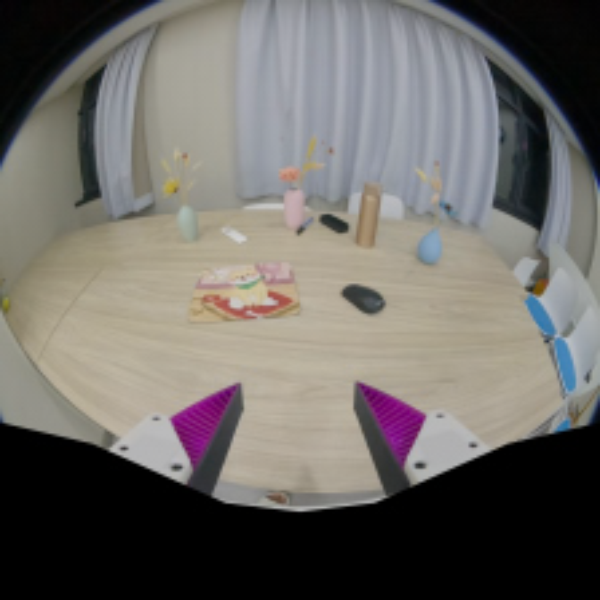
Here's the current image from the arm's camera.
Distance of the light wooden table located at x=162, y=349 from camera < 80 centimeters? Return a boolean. true
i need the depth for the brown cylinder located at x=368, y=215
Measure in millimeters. approximately 675 millimeters
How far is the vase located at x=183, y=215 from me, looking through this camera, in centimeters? approximately 68.0 centimeters
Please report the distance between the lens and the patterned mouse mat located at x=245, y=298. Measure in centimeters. approximately 54.0 centimeters
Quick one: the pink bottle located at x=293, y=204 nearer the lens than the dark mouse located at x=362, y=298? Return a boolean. false
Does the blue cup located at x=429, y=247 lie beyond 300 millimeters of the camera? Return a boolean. true
